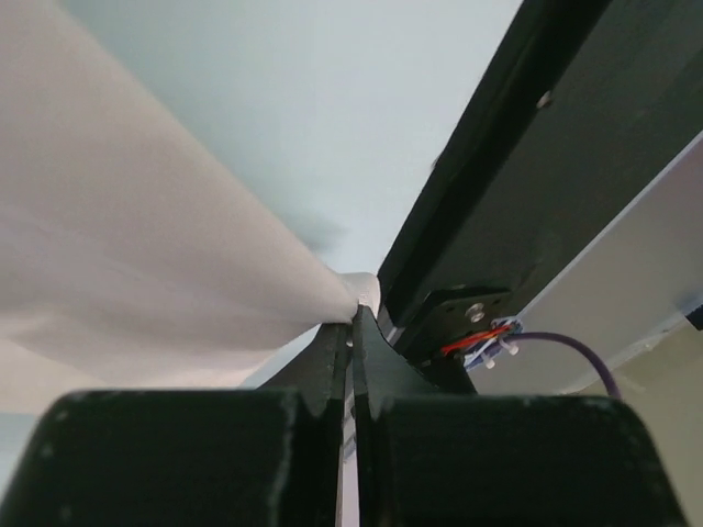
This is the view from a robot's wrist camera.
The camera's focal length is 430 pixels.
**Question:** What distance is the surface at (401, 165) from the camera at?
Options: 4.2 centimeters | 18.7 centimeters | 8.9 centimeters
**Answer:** 18.7 centimeters

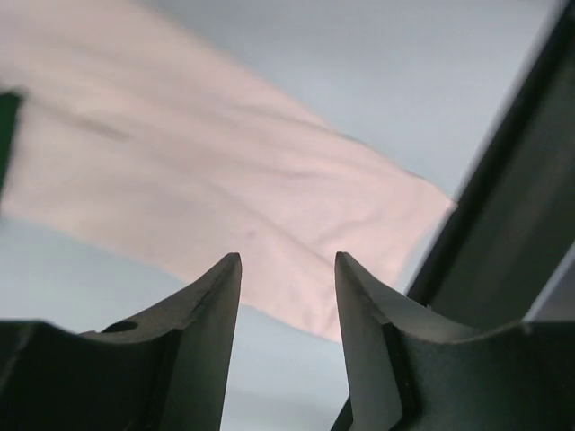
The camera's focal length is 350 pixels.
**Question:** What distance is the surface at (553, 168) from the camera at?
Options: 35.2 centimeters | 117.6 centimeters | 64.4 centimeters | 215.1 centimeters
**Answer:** 35.2 centimeters

